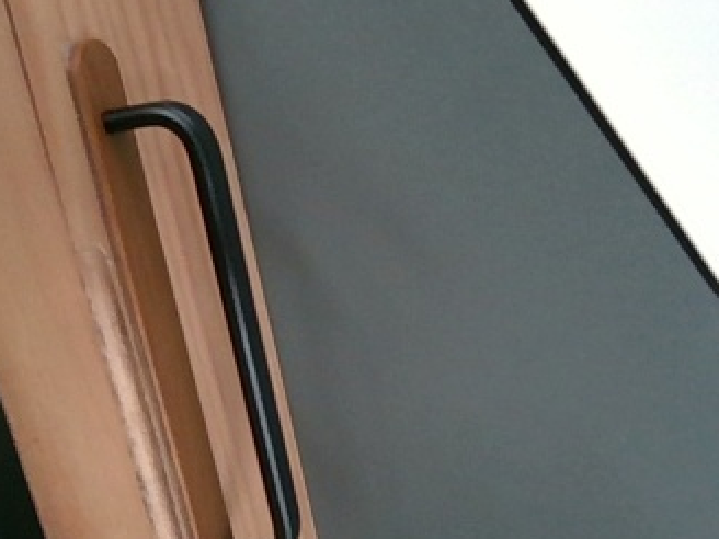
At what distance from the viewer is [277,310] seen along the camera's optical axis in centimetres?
40.6

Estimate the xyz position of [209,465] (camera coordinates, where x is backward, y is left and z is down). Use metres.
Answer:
(-0.295, 0.054, 0.070)

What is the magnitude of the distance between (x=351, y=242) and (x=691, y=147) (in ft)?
0.48

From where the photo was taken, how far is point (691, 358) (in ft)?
1.25

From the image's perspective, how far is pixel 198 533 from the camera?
282 mm

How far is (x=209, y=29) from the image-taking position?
373 millimetres

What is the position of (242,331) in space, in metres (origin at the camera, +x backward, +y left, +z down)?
(-0.265, 0.037, 0.020)

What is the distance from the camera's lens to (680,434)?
0.39 metres

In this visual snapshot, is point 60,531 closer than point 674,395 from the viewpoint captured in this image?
Yes

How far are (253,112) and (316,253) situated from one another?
70 mm

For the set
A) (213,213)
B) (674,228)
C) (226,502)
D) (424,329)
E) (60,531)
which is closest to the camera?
(60,531)

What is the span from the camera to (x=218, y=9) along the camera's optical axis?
37.0 centimetres

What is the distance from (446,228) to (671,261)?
0.10 metres

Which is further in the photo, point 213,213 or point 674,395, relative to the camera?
point 674,395

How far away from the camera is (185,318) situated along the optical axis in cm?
29.3

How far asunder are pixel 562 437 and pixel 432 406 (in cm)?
6.1

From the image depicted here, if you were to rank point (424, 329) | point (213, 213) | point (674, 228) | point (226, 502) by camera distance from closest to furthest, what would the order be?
point (213, 213) < point (226, 502) < point (674, 228) < point (424, 329)

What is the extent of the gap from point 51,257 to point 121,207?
44 mm

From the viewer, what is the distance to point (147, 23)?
0.31 meters

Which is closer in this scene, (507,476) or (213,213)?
(213,213)

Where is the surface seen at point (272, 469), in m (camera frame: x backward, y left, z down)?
(-0.276, 0.029, 0.067)

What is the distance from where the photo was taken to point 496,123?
367mm

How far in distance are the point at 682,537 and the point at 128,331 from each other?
0.29 m
